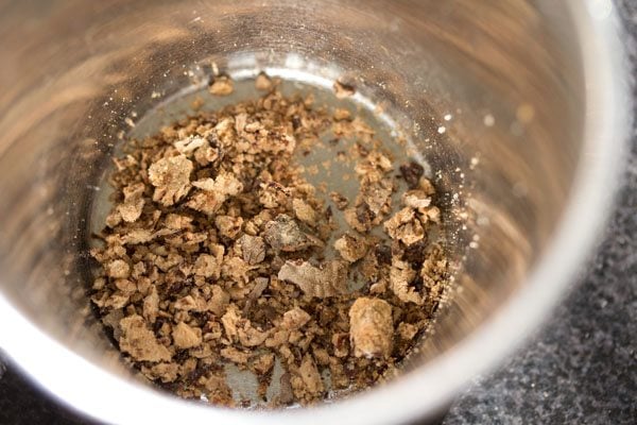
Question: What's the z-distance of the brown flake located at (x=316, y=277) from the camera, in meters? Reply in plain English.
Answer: The distance from the camera to the brown flake located at (x=316, y=277) is 0.186 m.

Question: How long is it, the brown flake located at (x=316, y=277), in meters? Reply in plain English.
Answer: The true length of the brown flake located at (x=316, y=277), not its pixel size, is 0.012 m.

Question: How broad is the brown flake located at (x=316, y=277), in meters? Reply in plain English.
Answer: The brown flake located at (x=316, y=277) is roughly 0.006 m across.

